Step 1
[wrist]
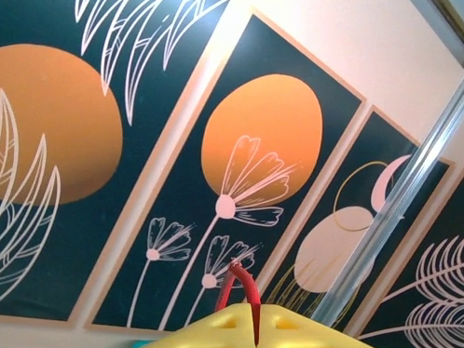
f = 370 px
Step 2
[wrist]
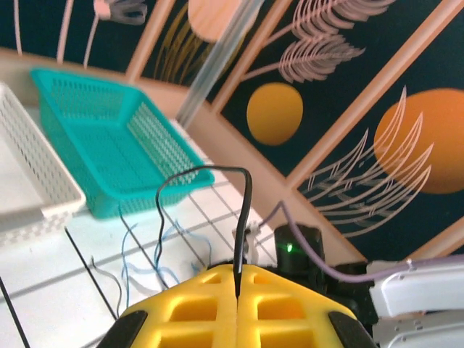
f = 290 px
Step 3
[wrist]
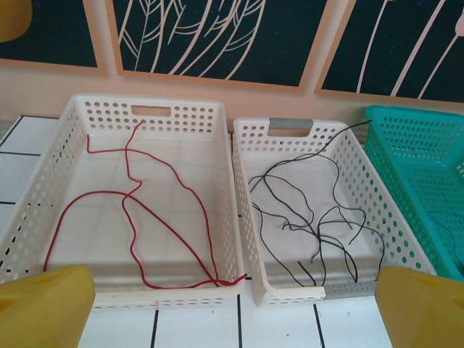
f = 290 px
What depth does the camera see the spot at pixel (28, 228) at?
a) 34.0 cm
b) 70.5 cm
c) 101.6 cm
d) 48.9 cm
a

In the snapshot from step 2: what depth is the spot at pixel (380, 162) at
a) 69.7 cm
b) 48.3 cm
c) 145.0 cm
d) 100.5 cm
a

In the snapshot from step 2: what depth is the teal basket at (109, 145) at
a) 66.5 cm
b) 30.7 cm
a

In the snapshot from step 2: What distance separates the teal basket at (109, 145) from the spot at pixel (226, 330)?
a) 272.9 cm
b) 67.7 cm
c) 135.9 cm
b

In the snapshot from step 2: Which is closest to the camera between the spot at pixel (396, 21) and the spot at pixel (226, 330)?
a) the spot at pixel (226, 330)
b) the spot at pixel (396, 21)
a

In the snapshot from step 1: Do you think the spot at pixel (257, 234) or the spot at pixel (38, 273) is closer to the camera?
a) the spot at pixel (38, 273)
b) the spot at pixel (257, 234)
a

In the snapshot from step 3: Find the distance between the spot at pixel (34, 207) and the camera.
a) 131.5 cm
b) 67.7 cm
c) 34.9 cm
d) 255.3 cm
c

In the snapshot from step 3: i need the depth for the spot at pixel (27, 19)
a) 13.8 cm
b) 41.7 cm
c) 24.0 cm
b

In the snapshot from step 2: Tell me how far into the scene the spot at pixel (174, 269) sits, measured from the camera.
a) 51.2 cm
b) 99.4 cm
a

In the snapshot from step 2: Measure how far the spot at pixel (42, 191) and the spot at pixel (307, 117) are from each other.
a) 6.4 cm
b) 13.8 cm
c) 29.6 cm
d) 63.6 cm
d

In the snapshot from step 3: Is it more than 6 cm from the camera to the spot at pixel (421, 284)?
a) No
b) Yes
b

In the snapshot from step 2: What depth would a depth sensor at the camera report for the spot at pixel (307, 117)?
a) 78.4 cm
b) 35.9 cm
a

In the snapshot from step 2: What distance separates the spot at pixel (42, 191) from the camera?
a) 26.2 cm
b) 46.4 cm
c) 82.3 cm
b

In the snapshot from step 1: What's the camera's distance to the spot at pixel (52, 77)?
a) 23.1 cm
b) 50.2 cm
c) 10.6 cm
b

